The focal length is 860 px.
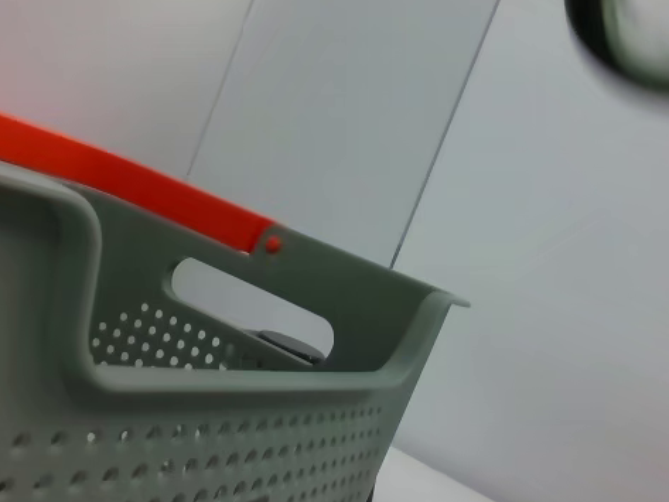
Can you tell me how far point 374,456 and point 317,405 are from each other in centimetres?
8.8

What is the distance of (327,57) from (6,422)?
799mm

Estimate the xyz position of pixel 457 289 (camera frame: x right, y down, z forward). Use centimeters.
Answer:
(12.8, 4.0, 89.8)

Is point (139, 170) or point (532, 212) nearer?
point (139, 170)

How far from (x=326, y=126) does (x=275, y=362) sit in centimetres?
55.5

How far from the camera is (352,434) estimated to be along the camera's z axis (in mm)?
324

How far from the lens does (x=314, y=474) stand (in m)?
0.302

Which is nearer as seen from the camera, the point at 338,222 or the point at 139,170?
the point at 139,170

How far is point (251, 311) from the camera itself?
877mm

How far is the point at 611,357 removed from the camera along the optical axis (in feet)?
2.713

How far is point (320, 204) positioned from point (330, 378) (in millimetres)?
695

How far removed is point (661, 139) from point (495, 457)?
0.348 meters

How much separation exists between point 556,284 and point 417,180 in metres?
0.182

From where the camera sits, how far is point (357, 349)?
0.426 m

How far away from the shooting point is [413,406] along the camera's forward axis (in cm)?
90.1

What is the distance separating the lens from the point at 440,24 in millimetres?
926

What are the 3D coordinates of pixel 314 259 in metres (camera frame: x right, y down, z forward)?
(-0.010, 0.004, 0.448)

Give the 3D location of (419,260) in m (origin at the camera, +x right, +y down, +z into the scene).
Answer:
(0.090, 0.011, 0.919)

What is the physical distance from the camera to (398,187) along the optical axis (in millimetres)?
929

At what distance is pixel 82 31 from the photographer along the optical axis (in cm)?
57.2

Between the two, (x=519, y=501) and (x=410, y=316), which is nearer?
(x=410, y=316)
